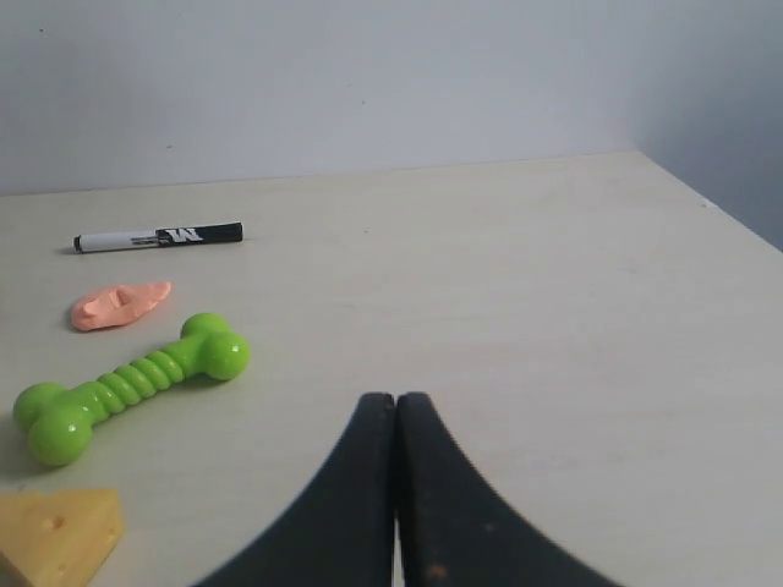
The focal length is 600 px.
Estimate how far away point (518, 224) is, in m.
0.586
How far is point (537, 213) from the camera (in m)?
0.606
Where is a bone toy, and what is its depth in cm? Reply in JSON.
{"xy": [136, 385], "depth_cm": 37.1}
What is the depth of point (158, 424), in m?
0.369
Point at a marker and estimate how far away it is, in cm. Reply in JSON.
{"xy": [160, 236], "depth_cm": 55.1}
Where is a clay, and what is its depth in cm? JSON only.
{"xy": [120, 305], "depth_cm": 46.5}
